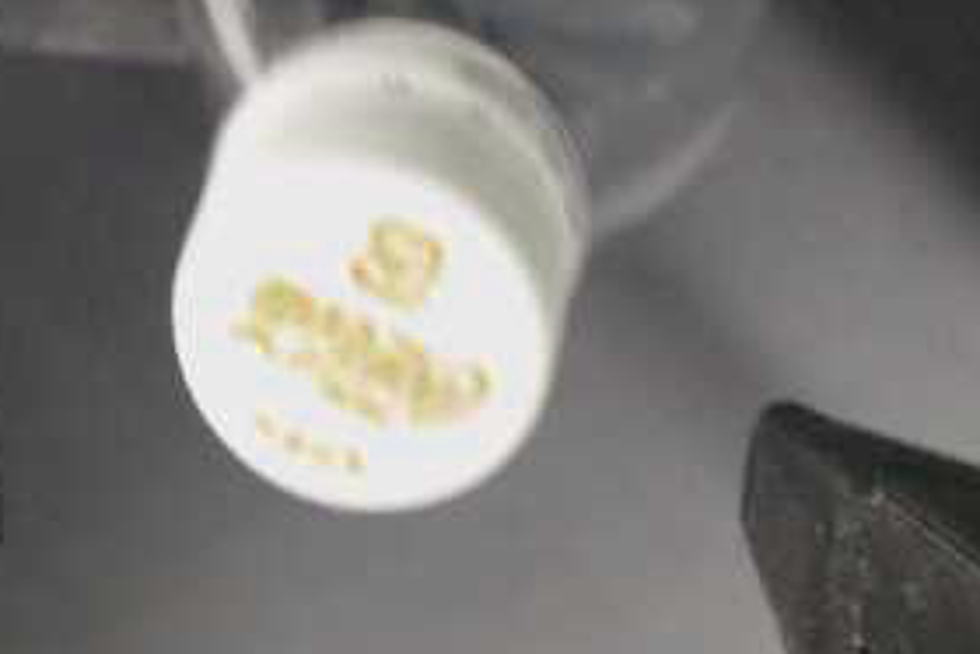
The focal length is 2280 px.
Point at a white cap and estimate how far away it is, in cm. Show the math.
Pixel: (386, 239)
Opposite edges: (321, 500), (439, 28)
Apparent size = sqrt((439 - 321)^2 + (500 - 28)^2) = 487 px
Actual size: about 4.0 cm
Distance = focal length * actual size / apparent size = 2280 * 4.0 / 487 = 18.7 cm
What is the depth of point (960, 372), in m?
0.39
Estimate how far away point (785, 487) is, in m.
0.15
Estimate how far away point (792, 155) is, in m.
0.37
